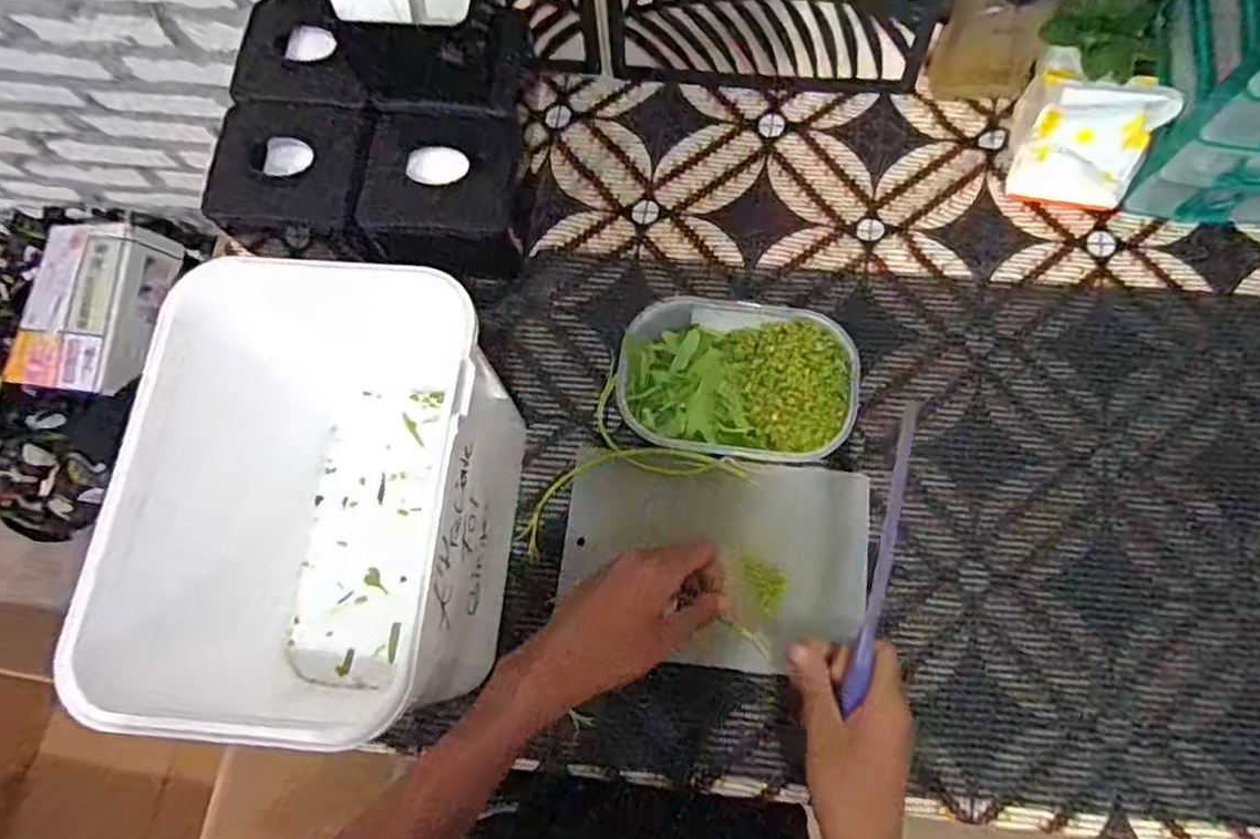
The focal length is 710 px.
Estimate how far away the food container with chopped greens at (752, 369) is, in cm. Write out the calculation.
Opposite edges: (616, 368), (858, 397)
True span ≈ 20.7 cm
Apparent span = √((858 - 616)² + (397 - 368)²) = 244 px
Depth = focal length · true span / apparent span = 710 · 20.7 / 244 = 60.2 cm
